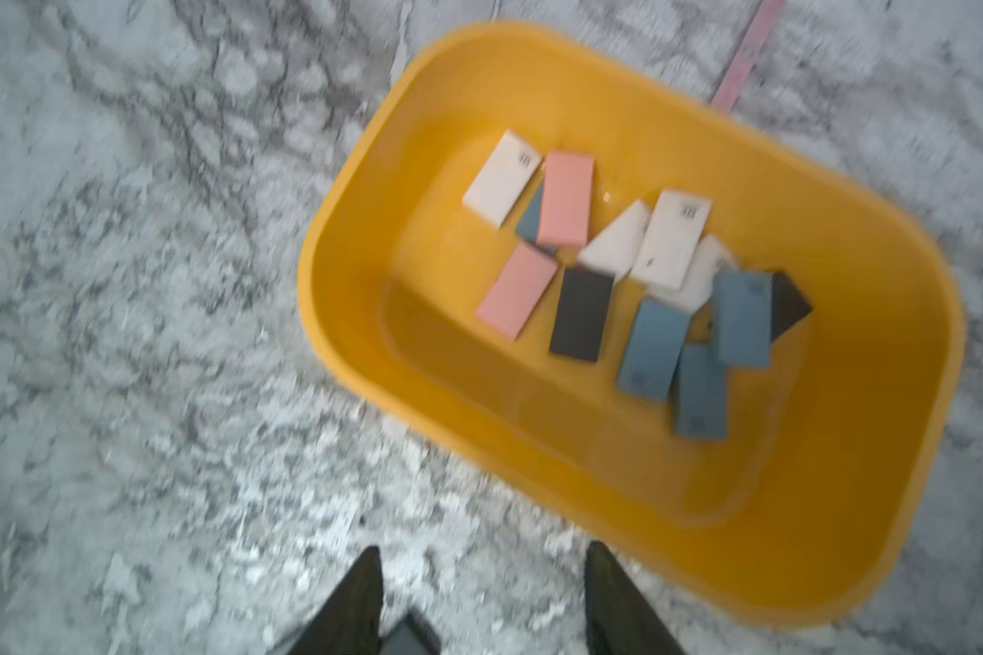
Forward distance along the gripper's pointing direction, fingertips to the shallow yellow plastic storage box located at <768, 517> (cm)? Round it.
7 cm
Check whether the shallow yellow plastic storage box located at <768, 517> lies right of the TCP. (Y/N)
Y
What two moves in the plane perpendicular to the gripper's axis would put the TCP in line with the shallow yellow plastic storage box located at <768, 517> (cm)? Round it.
right 13 cm; down 6 cm
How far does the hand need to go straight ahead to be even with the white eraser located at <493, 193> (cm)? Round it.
17 cm
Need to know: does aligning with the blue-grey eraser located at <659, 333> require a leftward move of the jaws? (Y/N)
N
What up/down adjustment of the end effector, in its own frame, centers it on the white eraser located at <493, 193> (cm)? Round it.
up 6 cm
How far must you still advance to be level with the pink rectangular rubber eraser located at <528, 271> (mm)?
143 mm
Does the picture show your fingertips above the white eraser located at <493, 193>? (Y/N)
N
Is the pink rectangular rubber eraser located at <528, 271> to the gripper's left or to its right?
right
